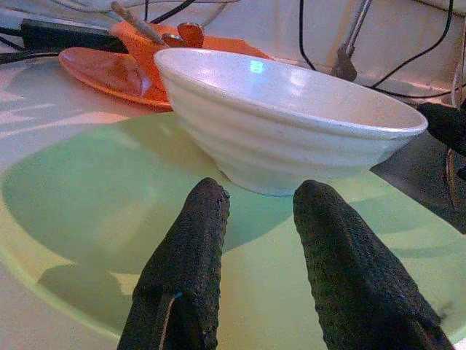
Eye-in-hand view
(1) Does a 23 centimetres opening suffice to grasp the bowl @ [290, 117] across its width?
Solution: Yes
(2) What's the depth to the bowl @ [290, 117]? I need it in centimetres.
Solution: 11.6
